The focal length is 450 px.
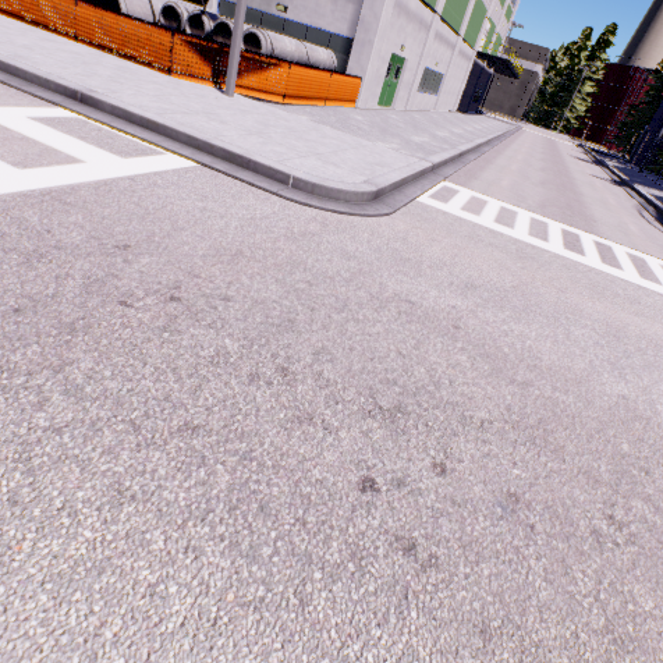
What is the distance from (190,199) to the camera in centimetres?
547

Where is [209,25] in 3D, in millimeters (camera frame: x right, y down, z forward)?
(-3985, -10043, 13923)

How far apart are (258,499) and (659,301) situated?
735 cm

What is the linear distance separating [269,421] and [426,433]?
3.50 ft

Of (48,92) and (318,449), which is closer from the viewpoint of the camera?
(318,449)

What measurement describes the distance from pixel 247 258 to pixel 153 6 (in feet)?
53.5

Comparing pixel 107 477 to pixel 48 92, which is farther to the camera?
pixel 48 92

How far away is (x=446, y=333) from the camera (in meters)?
4.29

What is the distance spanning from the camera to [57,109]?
7267 mm

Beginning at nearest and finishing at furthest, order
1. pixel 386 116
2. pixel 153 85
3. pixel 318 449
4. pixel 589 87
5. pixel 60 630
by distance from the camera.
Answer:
pixel 60 630 → pixel 318 449 → pixel 153 85 → pixel 386 116 → pixel 589 87

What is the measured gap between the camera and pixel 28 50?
945 cm

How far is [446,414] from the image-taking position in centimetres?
330

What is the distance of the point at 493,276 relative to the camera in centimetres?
593

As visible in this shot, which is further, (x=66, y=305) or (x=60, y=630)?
(x=66, y=305)

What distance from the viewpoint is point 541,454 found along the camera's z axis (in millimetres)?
3187

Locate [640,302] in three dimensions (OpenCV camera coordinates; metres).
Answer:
(4.74, -0.45, 6.58)

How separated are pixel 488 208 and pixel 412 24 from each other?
54.6 ft

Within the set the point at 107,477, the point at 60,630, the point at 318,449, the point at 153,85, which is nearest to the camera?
the point at 60,630

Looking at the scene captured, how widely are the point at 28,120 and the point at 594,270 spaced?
9.19 m

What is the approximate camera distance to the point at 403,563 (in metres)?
2.29

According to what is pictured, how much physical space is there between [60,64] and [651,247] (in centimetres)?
1399

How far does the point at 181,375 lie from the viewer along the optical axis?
2.98 meters

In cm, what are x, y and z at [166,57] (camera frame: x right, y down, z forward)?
(-433, -723, 1133)
